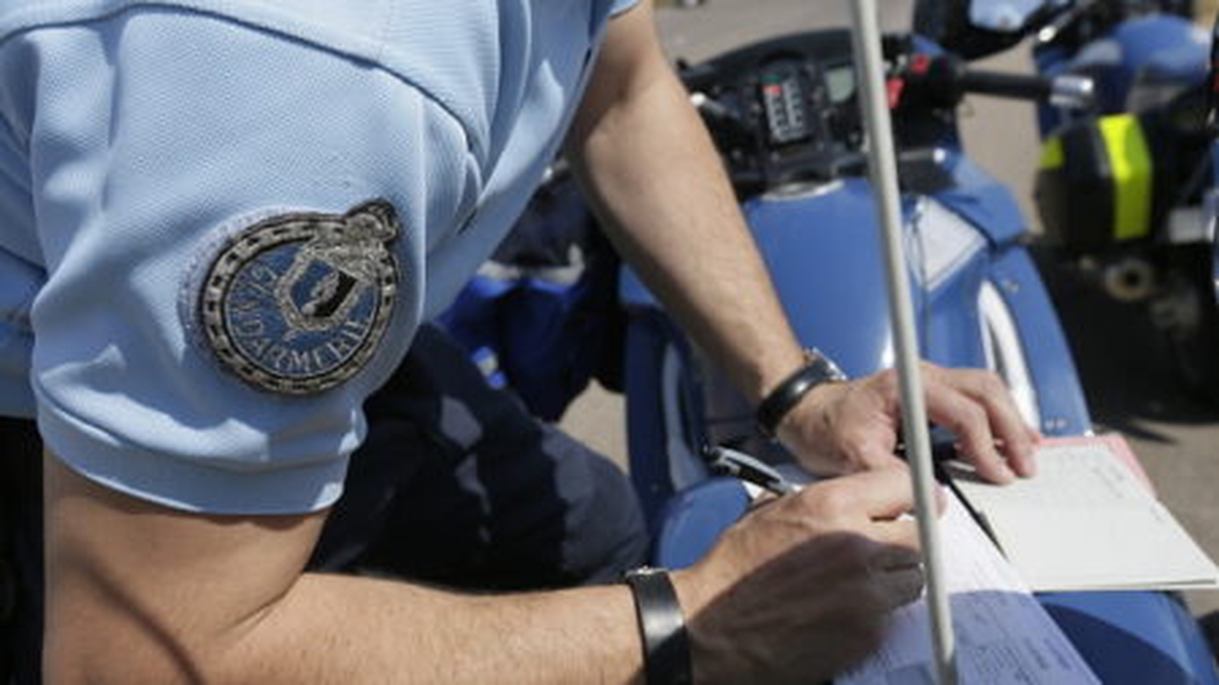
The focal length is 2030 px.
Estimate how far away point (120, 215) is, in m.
0.905
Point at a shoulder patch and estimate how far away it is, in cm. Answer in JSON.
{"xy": [302, 299], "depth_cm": 95.0}
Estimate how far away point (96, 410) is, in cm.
93.8
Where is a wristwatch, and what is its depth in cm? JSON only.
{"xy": [795, 391], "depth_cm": 126.8}
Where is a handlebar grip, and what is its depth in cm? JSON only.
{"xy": [1033, 87], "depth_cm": 174.9}
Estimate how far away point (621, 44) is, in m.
1.375
